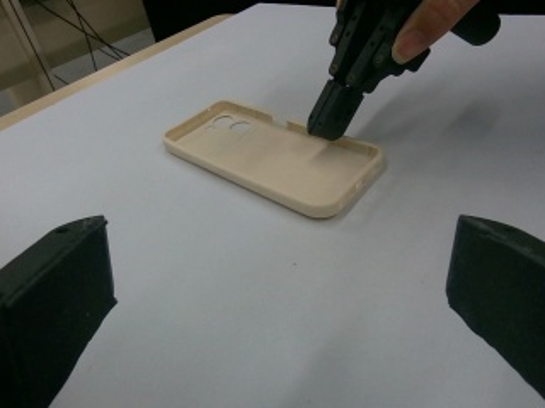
Seen from the camera, of point (x=87, y=48) and point (x=155, y=181) the further one is point (x=87, y=48).
The camera sees point (x=530, y=39) at a depth of 41.7 cm.
The camera is separated from point (x=101, y=62) by 168.3 cm.
The estimated depth of point (x=172, y=320) from the camera is 18.8 cm.
Looking through the camera, point (x=487, y=67) is about 37.8 cm away.
Point (x=389, y=157) sits 28.1 cm from the camera.
